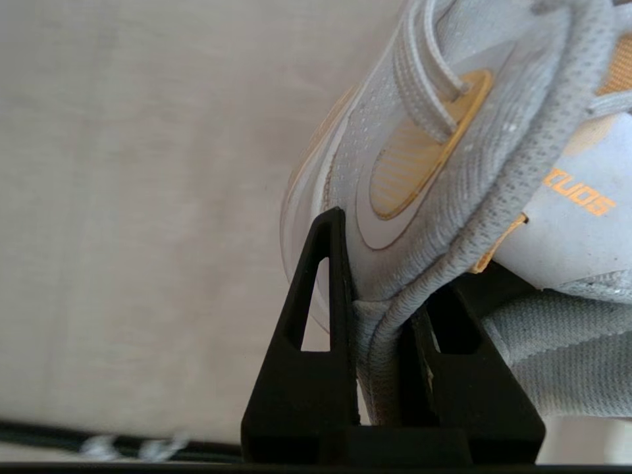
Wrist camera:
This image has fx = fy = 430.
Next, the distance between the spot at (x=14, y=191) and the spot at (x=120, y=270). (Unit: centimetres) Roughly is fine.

10 cm

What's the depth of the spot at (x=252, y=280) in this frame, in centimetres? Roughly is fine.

41 cm

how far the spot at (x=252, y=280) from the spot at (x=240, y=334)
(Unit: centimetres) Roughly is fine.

6 cm

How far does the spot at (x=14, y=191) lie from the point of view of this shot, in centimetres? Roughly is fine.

35 cm

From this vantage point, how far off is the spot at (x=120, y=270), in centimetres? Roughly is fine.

39 cm

